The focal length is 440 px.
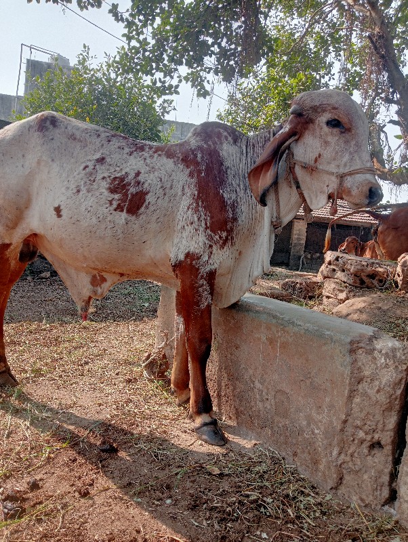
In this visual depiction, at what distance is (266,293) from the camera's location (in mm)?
6473

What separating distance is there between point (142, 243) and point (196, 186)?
21.3 inches

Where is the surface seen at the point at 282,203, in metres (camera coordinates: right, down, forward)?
(0.54, -0.46, 3.05)

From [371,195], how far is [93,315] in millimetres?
4563

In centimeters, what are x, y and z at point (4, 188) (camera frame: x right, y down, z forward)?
(-148, -61, 330)

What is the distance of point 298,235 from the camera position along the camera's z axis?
1633 centimetres

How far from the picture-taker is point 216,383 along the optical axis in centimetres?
336

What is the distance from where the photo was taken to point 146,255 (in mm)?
3109

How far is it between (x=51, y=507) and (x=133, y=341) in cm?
300

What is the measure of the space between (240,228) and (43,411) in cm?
198

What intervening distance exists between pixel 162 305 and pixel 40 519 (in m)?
2.37

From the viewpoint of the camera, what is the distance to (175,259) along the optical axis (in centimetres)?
294

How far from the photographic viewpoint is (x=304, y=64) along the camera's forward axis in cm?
961

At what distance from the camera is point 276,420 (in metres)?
2.76

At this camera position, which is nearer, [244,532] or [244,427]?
[244,532]

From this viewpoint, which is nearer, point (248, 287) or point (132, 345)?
point (248, 287)

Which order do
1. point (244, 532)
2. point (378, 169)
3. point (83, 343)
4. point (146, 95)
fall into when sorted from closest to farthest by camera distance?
point (244, 532) < point (83, 343) < point (378, 169) < point (146, 95)

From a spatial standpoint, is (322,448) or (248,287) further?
(248,287)

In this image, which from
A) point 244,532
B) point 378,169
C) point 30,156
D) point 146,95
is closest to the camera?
point 244,532

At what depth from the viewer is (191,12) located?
22.9 feet

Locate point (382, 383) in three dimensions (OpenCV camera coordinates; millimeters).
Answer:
(881, 557, 2195)

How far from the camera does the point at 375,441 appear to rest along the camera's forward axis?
2230mm

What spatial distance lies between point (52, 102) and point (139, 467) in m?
13.0
